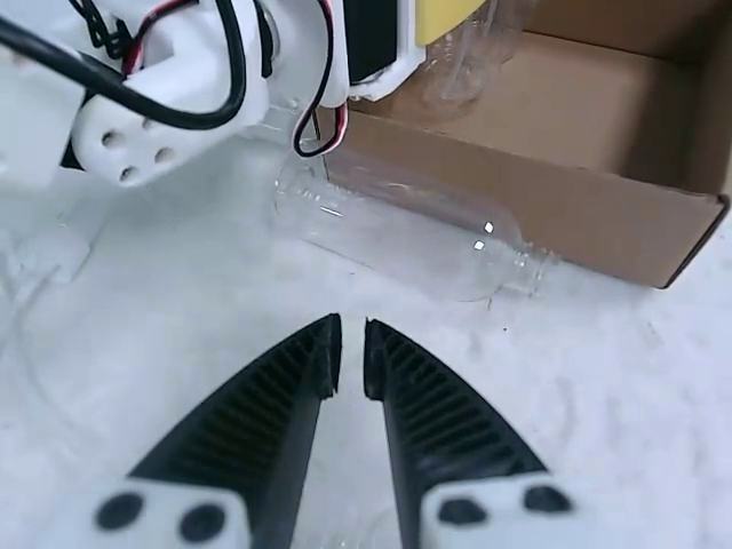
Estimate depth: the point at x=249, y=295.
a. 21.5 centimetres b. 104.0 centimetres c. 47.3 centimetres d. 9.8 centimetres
a. 21.5 centimetres
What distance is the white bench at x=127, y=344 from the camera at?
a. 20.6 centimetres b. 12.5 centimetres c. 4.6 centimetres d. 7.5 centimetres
a. 20.6 centimetres
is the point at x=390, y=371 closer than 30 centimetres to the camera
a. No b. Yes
b. Yes
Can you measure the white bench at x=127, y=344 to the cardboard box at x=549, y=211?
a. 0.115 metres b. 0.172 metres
b. 0.172 metres
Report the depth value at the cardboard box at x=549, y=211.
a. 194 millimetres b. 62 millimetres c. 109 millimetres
a. 194 millimetres
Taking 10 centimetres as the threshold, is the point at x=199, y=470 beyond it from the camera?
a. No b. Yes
a. No
